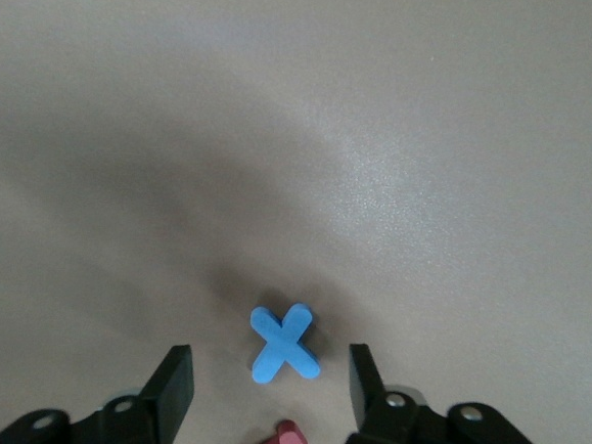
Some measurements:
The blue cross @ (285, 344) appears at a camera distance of 0.162m.
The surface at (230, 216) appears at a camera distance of 0.162m.
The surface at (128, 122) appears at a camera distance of 0.155m.
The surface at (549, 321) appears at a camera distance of 0.176m.
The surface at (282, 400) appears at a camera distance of 0.175m.
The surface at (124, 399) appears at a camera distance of 0.113m.
